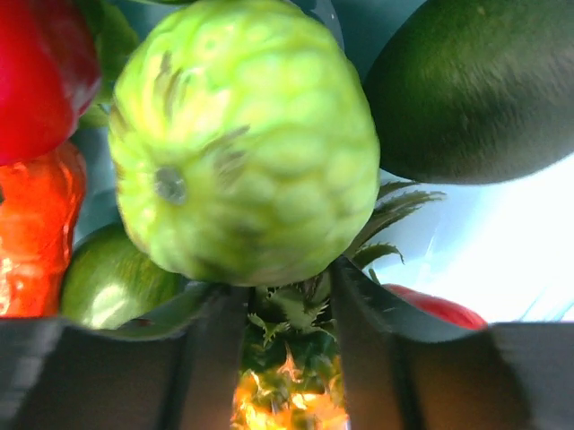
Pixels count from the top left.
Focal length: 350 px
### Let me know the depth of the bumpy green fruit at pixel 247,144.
82 mm

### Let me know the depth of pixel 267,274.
98 mm

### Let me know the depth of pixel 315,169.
85 mm

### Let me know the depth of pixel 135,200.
97 mm

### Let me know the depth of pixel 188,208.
91 mm

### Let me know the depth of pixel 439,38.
87 mm

